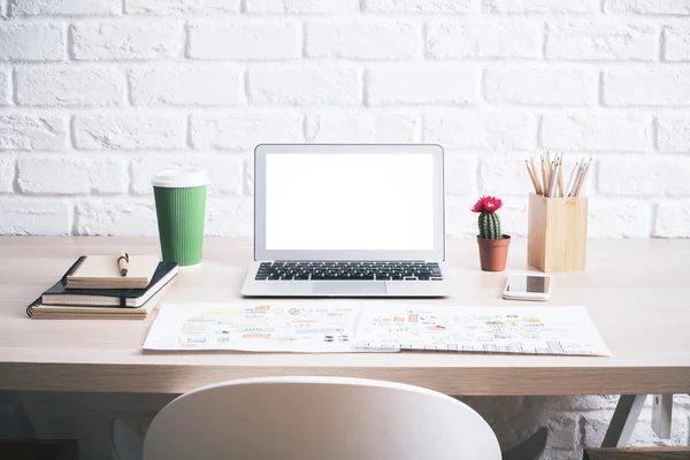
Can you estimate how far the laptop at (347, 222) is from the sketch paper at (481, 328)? My estimate is 0.39 metres.
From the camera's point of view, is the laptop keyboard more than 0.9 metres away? yes
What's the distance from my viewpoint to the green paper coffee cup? 1.77 metres.
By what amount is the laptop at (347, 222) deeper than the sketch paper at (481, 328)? The gap is 0.32 metres.
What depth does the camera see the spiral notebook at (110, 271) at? 1.59 metres from the camera.
